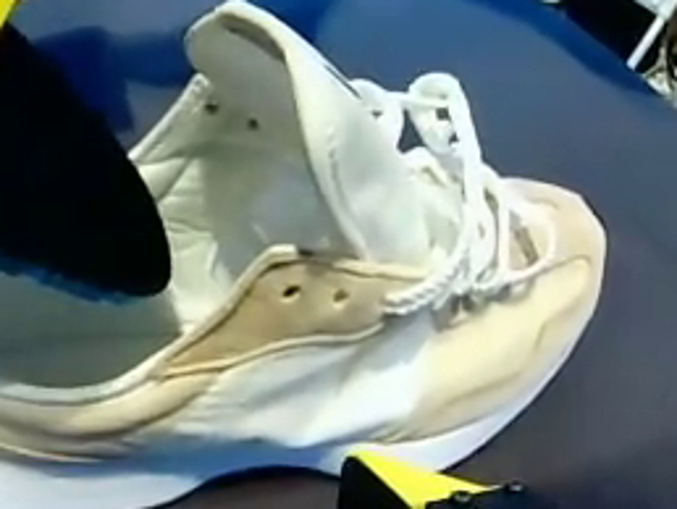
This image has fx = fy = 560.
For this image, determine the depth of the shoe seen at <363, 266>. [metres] 0.133 metres.
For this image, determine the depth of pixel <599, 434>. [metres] 0.229 metres.
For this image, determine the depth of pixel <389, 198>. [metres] 0.135 metres.
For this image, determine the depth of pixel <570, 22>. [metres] 0.540 metres.
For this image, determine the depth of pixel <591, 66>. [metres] 0.470 metres.
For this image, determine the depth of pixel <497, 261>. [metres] 0.184 metres.
